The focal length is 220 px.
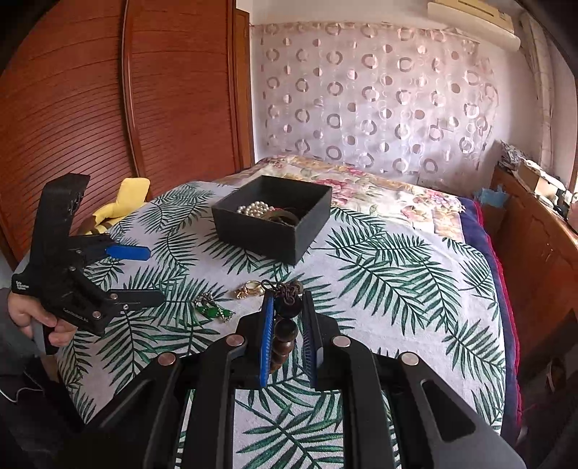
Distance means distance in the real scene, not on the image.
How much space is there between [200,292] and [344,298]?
0.531ft

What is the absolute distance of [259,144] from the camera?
2295 millimetres

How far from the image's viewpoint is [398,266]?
0.263 meters

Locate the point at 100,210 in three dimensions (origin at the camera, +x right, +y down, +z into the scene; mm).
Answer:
(-575, -102, 497)

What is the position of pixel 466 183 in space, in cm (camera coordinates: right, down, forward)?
(162.9, -54.8, 148.6)

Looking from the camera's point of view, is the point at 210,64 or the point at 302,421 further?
the point at 210,64

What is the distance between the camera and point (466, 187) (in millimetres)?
1508

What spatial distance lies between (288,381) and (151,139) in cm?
106.9

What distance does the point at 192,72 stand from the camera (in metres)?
0.819

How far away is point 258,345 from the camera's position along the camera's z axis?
0.081 metres

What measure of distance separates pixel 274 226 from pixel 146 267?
19.8 cm

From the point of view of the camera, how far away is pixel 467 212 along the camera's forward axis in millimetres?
938

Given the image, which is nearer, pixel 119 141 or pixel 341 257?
pixel 341 257

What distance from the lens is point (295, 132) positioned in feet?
6.744

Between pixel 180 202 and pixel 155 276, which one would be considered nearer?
pixel 155 276

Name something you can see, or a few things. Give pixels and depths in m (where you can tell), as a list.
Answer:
- yellow plush toy (125, 202): 0.570 m
- dark wooden bead bracelet (285, 330)
- wooden wardrobe (108, 108)
- floral blanket (379, 188): 1.175 m

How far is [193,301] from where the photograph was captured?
0.228 metres

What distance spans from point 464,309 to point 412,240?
0.140 meters
